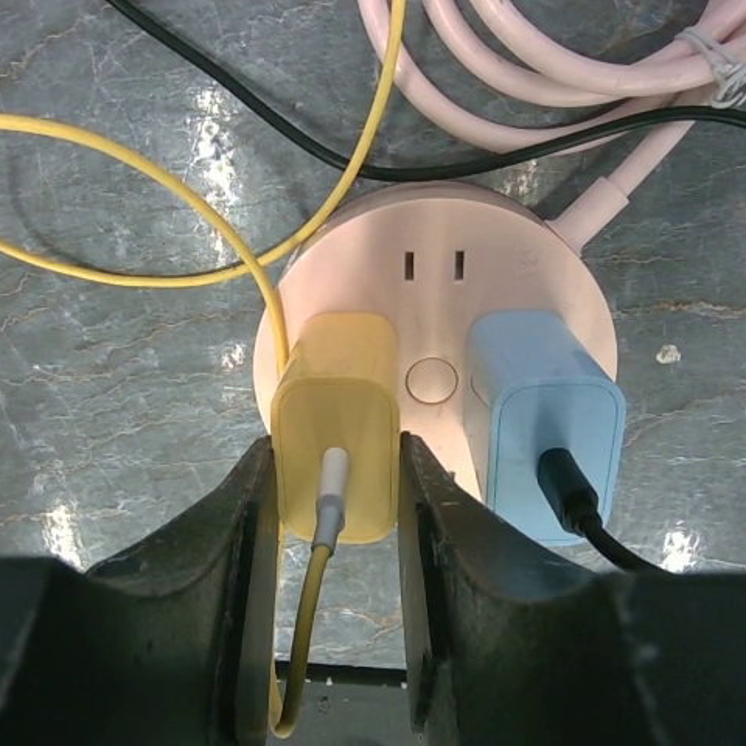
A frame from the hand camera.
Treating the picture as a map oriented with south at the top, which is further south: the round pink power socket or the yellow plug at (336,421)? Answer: the round pink power socket
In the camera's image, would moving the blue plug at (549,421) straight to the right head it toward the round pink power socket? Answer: no
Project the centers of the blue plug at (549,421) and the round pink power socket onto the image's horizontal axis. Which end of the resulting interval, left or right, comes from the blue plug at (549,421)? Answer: right
